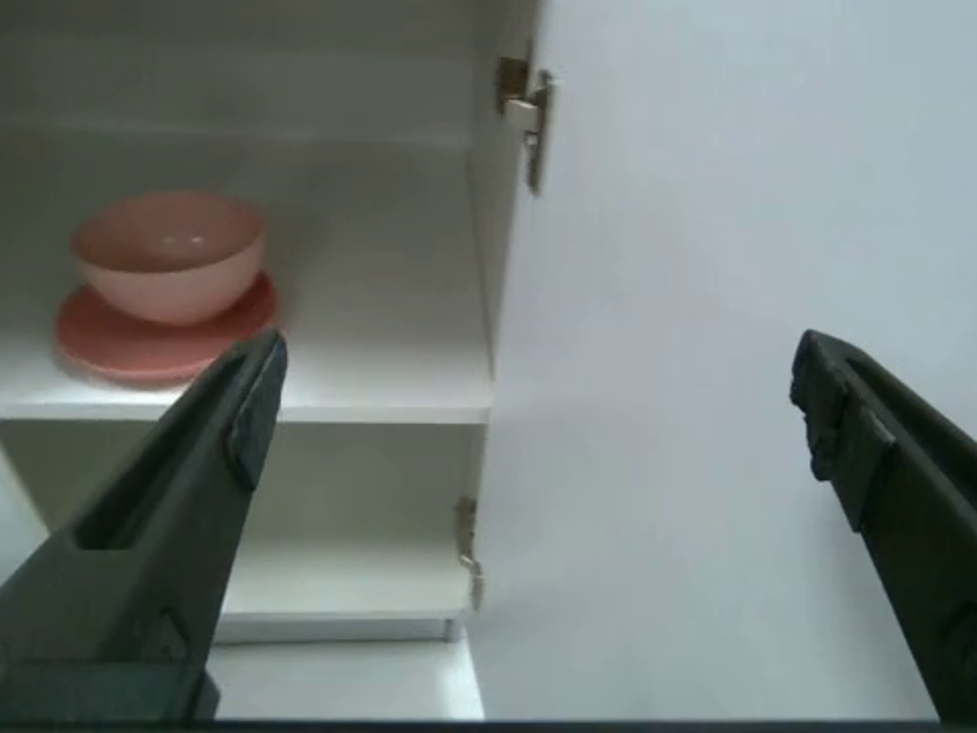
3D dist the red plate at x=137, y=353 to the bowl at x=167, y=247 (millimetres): 112
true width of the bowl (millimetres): 135
